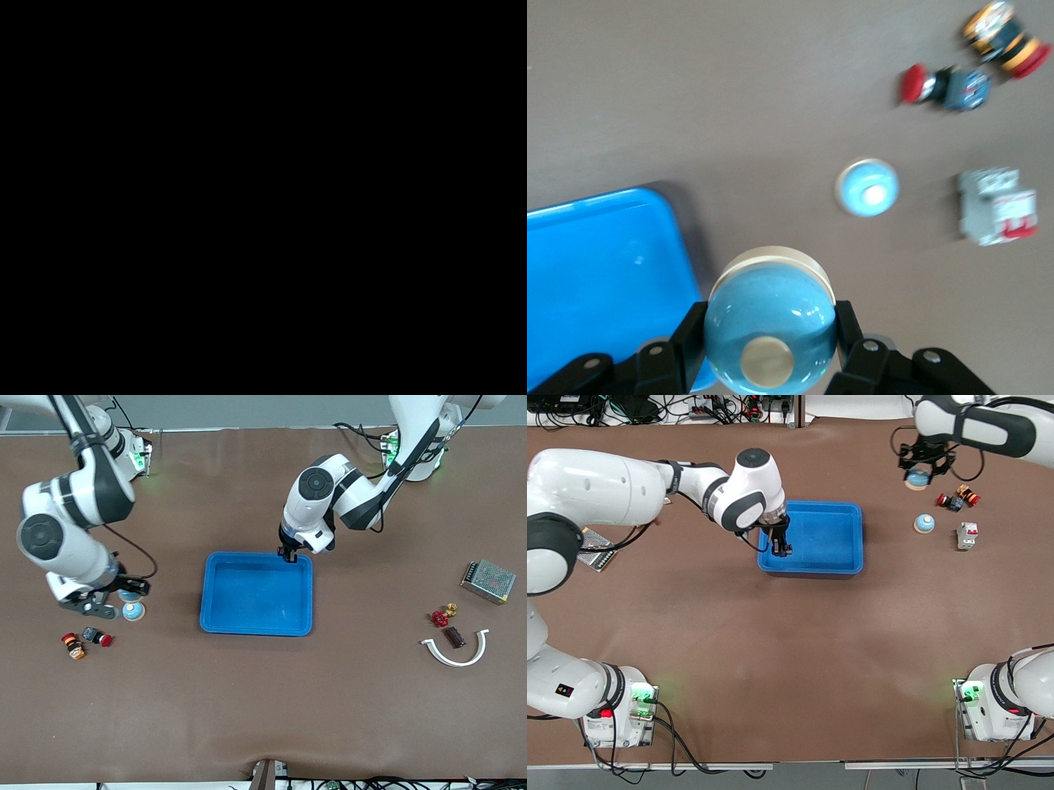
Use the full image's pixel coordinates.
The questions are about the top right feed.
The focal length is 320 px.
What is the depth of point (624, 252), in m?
0.37
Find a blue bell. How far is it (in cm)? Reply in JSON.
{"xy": [771, 321], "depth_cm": 11.9}
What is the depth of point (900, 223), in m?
0.38
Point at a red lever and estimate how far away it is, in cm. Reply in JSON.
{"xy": [1021, 231], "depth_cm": 31.2}
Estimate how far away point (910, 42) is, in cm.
33.0
